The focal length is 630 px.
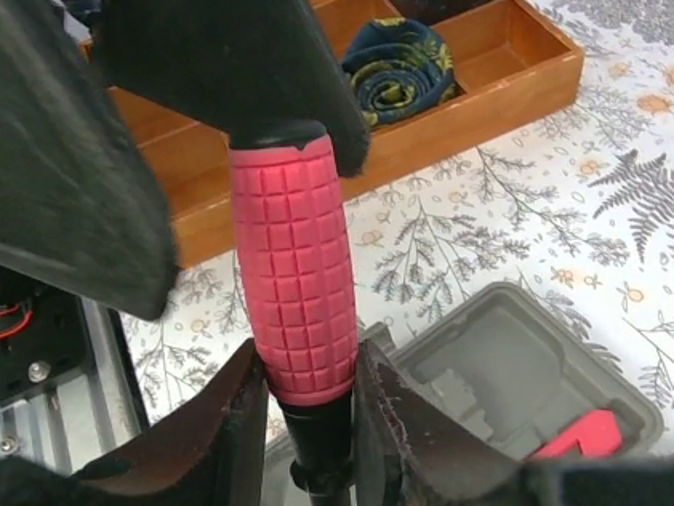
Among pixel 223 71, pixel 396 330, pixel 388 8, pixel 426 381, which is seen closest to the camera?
pixel 223 71

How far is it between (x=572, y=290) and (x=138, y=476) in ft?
1.204

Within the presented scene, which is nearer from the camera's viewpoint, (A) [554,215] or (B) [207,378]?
(B) [207,378]

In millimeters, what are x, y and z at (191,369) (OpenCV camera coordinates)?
(-95, 75, 401)

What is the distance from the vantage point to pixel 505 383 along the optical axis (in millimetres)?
360

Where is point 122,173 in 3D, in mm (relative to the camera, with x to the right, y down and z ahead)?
(-25, -9, 74)

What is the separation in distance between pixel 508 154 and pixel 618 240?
10.4 cm

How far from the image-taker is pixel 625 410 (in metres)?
0.327

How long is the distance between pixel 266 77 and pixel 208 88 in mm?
16

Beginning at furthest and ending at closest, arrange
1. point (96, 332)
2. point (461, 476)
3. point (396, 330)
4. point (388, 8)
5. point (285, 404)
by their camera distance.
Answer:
point (388, 8)
point (96, 332)
point (396, 330)
point (285, 404)
point (461, 476)

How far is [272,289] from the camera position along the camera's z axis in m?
0.116

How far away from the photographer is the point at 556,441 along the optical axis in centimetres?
32.4

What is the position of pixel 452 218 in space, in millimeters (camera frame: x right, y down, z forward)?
(80, -24, 442)

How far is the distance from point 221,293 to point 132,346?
70mm

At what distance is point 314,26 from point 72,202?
0.082 meters

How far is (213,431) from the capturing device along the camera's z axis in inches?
3.42

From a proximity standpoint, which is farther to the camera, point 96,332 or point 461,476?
point 96,332

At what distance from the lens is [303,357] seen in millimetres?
120

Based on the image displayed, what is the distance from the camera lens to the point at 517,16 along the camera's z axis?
0.503m

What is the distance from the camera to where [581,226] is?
1.382 ft

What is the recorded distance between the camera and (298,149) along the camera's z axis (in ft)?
0.363

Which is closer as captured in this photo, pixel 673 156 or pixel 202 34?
pixel 202 34
